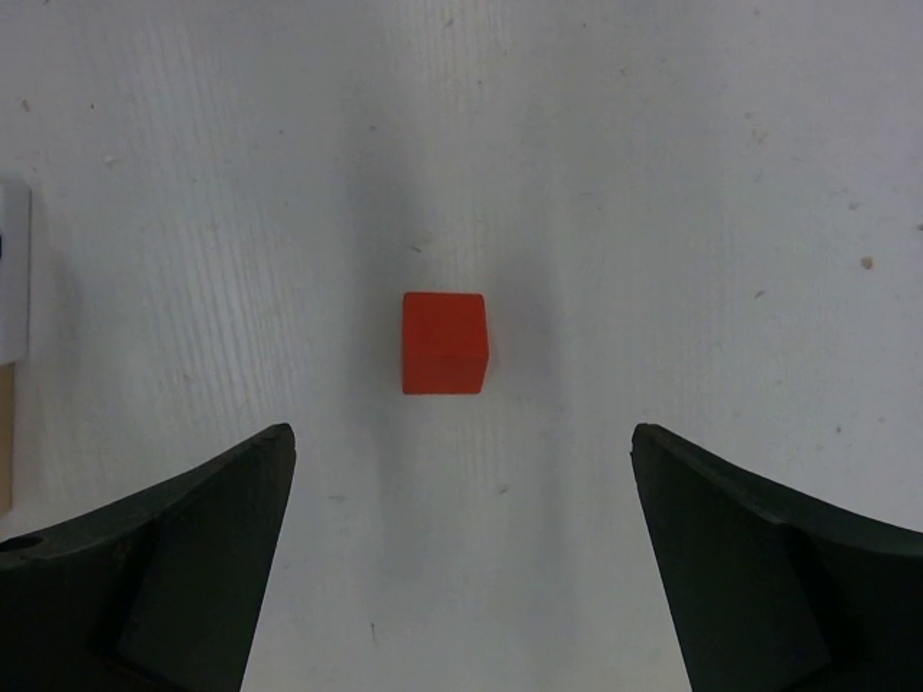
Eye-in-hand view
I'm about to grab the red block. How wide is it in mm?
29 millimeters
